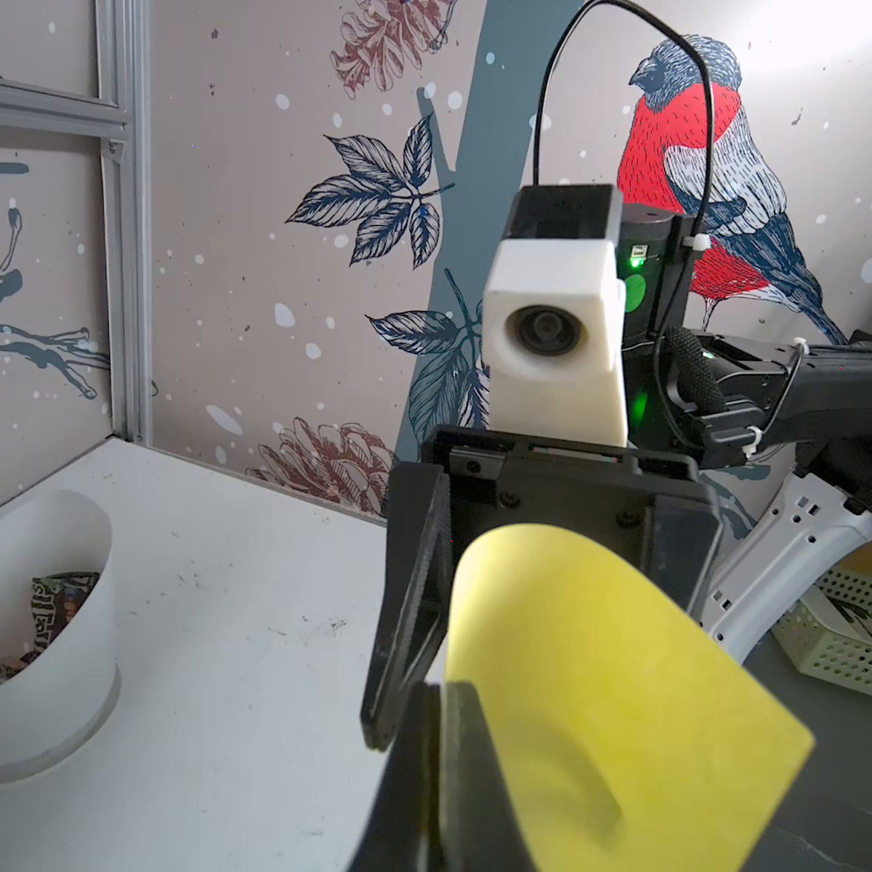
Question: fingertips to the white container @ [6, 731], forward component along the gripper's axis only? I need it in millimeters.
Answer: ~152 millimeters

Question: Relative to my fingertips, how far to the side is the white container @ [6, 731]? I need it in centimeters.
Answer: 31.0 centimeters to the left

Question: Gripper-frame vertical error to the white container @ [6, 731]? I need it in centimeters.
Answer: 24.4 centimeters down

